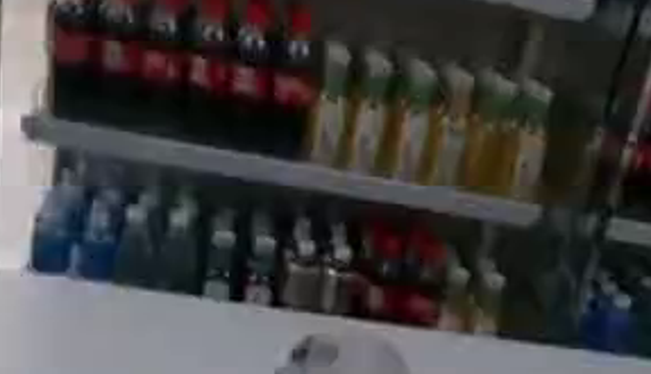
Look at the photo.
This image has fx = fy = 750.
lens-to-point (x=543, y=191) distance ... 1.35 m.
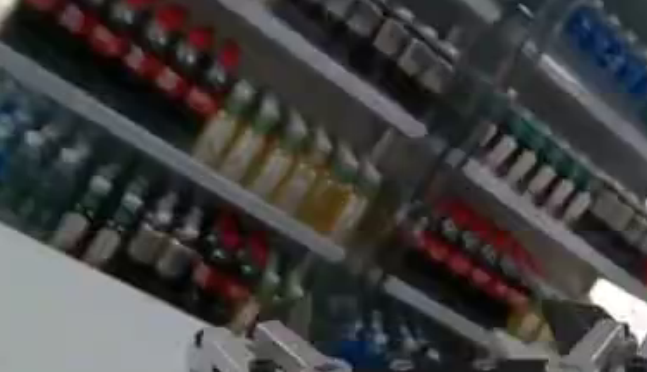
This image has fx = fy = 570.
lens-to-point (x=323, y=111) distance ... 1.67 m.
